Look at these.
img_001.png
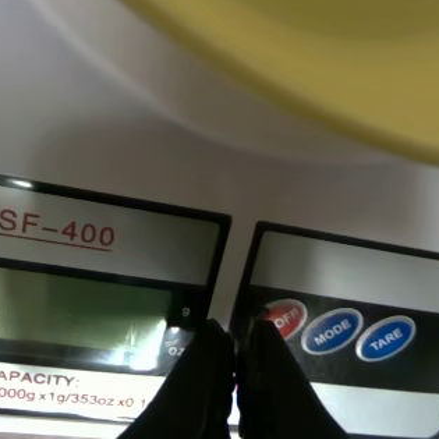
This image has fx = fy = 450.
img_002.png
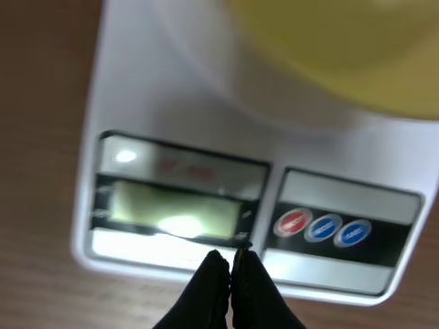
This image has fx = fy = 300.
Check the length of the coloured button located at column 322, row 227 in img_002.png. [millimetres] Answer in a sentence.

At its longest, the coloured button located at column 322, row 227 in img_002.png measures roughly 16 millimeters.

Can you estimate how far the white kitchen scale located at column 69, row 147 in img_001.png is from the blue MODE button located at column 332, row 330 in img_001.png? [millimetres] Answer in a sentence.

A straight line from the blue MODE button located at column 332, row 330 in img_001.png to the white kitchen scale located at column 69, row 147 in img_001.png would be 71 millimeters long.

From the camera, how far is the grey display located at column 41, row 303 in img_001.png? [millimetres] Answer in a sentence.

In camera coordinates, the grey display located at column 41, row 303 in img_001.png has a depth of 93 millimeters.

